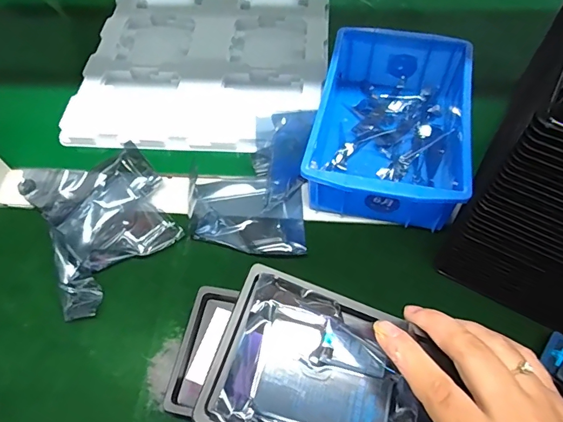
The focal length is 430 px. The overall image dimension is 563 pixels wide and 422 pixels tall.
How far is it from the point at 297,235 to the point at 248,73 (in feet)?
0.710

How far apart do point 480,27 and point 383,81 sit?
0.203 meters

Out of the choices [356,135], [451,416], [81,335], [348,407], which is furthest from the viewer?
[356,135]

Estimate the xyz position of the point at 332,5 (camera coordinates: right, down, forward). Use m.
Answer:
(0.068, -0.275, 0.573)

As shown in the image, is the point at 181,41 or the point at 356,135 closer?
the point at 356,135

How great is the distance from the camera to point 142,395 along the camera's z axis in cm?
32.0

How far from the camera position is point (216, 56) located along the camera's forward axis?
508 mm

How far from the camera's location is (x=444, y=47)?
432 millimetres

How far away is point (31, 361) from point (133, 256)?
0.359 feet

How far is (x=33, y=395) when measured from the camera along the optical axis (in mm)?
320

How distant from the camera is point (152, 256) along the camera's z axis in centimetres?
37.6

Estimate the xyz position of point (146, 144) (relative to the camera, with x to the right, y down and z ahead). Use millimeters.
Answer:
(-141, -69, 445)

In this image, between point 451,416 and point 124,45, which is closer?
point 451,416

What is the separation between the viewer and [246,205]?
0.401m

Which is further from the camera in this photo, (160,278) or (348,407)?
(160,278)

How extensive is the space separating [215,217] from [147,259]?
70 mm

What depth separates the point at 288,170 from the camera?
404mm

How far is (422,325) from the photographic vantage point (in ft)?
0.803

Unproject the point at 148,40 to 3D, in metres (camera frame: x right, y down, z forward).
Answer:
(-0.169, -0.217, 0.543)

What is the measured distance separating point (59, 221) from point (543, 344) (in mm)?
400

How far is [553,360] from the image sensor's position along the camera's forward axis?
1.007 feet

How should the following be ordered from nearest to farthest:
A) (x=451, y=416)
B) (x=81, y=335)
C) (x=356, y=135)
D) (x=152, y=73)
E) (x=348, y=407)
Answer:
(x=451, y=416), (x=348, y=407), (x=81, y=335), (x=356, y=135), (x=152, y=73)

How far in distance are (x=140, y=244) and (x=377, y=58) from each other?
1.007ft
